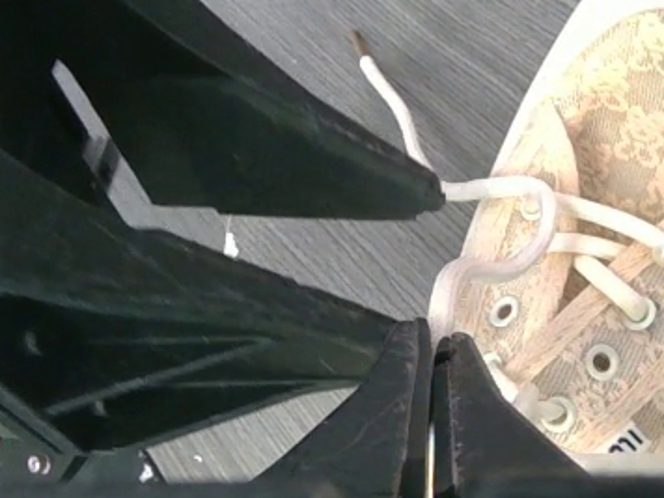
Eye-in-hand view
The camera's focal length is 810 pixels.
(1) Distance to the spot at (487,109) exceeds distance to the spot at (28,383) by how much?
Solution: 117 mm
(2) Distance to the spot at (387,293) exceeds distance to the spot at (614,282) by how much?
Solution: 109 mm
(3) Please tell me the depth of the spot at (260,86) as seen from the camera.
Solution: 179 mm
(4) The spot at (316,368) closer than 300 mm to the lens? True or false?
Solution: True
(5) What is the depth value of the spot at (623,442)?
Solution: 190 mm
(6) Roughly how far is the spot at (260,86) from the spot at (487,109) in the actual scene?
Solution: 125 mm
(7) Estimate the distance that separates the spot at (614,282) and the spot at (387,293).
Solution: 119 mm
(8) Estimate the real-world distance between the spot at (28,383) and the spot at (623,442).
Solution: 133 mm
